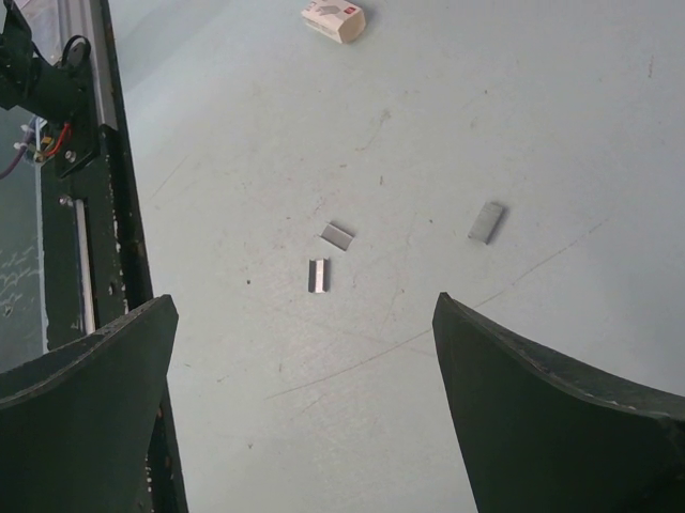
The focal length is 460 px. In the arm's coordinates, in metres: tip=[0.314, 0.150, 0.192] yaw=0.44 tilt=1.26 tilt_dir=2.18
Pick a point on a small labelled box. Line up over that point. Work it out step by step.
Small labelled box: at (339, 24)
Spot straight below the gripper: (433, 360)
Error right in the picture ≈ -0.047 m
Error up in the picture ≈ 0.278 m
Picture right, in the arm's axes = (cos(yaw), sin(yaw)) = (cos(0.44), sin(0.44)) = (0.905, 0.426)
Picture up, in the arm's axes = (-sin(yaw), cos(yaw)) = (-0.426, 0.905)
Move = error right × picture right + error up × picture up = -0.047 × (0.905, 0.426) + 0.278 × (-0.426, 0.905) = (-0.161, 0.232) m
Goal = tip + move = (0.314, 0.150) + (-0.161, 0.232) = (0.153, 0.382) m
Length of the move = √((-0.161)² + 0.232²) = 0.282 m
Already lined up (within 0.02 m)? 0.282 ≥ 0.02, so no
